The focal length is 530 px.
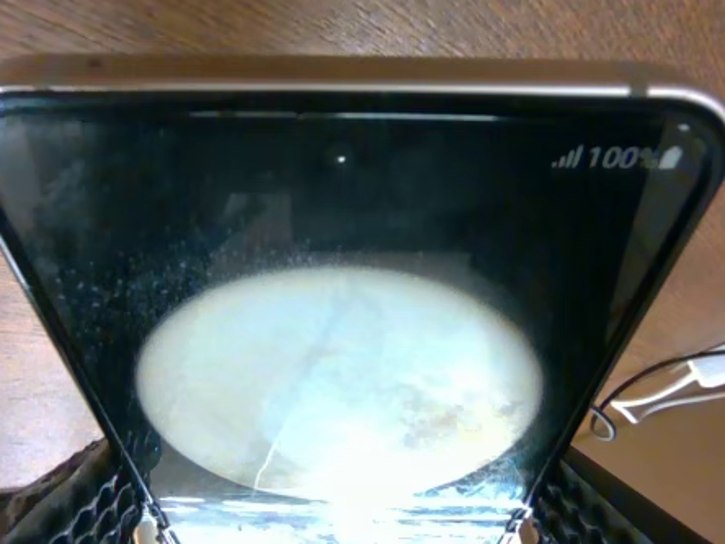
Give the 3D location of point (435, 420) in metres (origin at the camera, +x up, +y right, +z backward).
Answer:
(-0.022, 0.011, -0.078)

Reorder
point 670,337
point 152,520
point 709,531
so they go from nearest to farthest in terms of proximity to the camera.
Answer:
1. point 152,520
2. point 670,337
3. point 709,531

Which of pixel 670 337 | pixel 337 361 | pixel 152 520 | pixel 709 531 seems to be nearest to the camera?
pixel 337 361

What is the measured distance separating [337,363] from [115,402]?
3.3 centimetres

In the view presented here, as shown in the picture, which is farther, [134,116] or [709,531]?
[709,531]

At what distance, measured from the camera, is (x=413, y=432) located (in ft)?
0.262

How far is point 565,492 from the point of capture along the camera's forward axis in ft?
0.280

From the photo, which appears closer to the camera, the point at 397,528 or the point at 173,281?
the point at 173,281

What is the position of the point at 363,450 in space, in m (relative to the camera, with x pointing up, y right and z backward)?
(-0.028, 0.000, -0.083)

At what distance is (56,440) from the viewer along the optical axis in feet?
0.920

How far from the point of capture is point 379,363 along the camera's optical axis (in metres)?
0.070

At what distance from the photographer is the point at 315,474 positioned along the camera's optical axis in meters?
0.088

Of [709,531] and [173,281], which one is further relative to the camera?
[709,531]

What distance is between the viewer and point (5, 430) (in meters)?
0.251

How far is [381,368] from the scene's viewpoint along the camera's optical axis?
71mm

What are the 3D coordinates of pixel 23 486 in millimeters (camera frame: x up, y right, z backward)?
(-145, -230, -347)

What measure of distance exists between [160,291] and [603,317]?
0.053 m

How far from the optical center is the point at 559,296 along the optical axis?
0.063 meters

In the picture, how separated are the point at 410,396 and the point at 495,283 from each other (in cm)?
2.2

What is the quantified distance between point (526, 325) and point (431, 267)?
15 mm

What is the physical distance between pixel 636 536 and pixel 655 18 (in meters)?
0.117

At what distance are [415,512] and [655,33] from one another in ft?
0.410

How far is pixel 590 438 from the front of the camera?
2.960 ft
